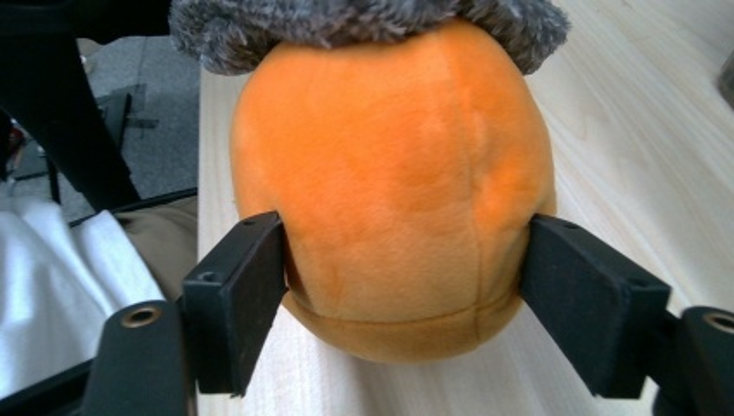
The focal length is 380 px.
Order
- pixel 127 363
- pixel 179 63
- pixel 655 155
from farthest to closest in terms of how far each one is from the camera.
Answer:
pixel 179 63 → pixel 655 155 → pixel 127 363

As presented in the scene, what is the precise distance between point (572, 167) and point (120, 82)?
1.619 m

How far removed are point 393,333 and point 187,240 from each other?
0.256 meters

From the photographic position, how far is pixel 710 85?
0.817ft

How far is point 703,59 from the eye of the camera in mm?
263

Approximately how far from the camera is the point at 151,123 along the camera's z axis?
49.09 inches

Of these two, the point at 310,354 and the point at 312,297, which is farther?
the point at 310,354

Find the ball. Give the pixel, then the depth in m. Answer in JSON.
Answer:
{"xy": [390, 174], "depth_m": 0.078}

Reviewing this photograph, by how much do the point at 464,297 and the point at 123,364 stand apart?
6.5 centimetres

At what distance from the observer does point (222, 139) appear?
0.250 meters

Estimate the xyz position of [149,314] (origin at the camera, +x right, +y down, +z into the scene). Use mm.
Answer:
(-37, 18, 64)

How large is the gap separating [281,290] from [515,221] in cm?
5.8

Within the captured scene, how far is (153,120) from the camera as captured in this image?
126.0 cm

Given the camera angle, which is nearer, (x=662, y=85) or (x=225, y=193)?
(x=225, y=193)

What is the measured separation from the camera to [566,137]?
0.233 m

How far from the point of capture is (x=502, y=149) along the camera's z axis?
0.083m

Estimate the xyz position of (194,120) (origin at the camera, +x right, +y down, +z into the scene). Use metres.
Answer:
(-0.574, -0.290, 1.252)

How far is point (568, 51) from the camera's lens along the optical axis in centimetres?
27.8
